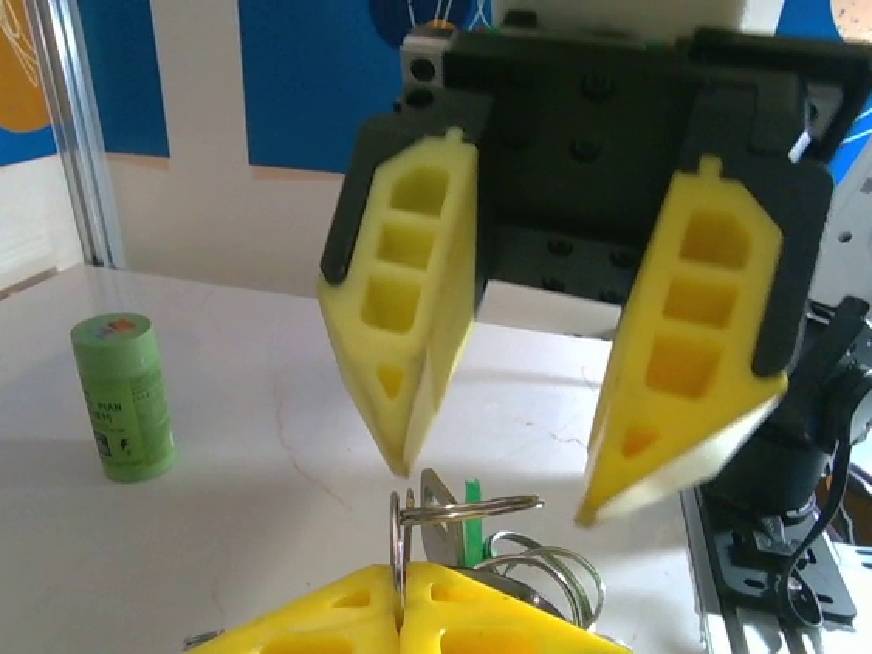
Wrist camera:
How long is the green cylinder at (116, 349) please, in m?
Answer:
I'd guess 0.113m.
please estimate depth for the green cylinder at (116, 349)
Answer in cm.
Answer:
Around 37.1cm.
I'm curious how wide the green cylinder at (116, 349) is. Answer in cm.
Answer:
Around 4.8cm, I'd say.
